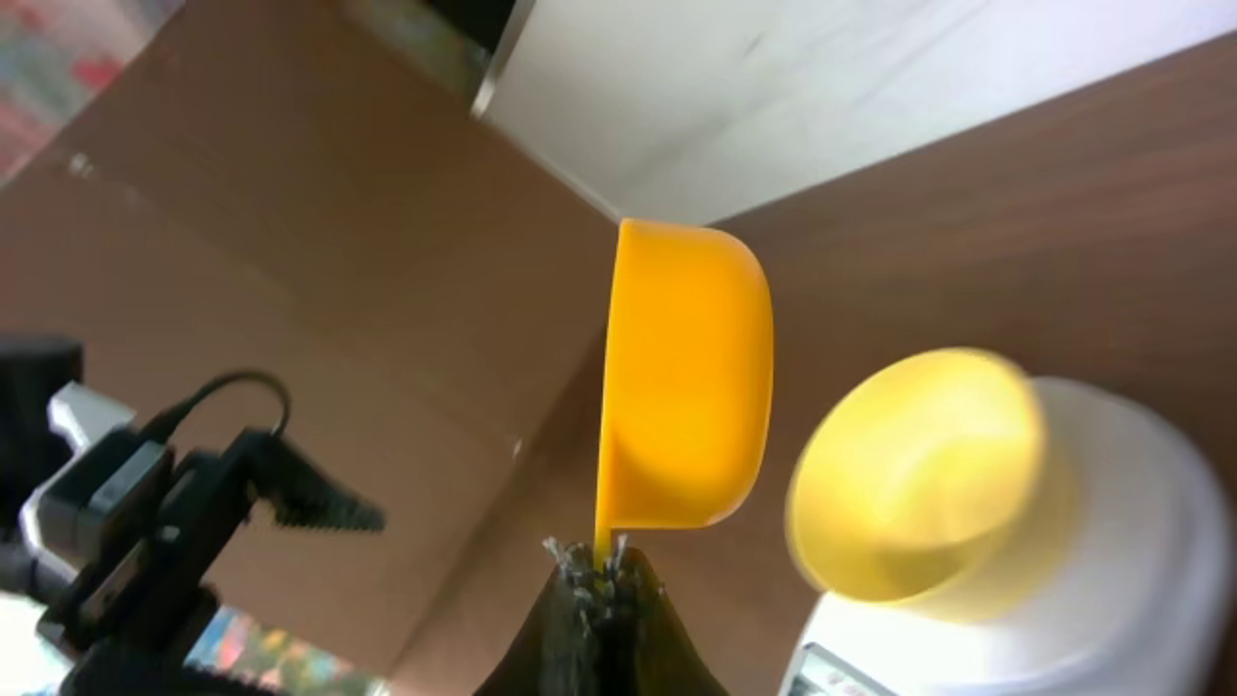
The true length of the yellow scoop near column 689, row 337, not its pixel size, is five centimetres.
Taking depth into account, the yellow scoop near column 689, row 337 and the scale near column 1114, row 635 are twenty-two centimetres apart.
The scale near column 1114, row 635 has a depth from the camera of twenty-one centimetres.
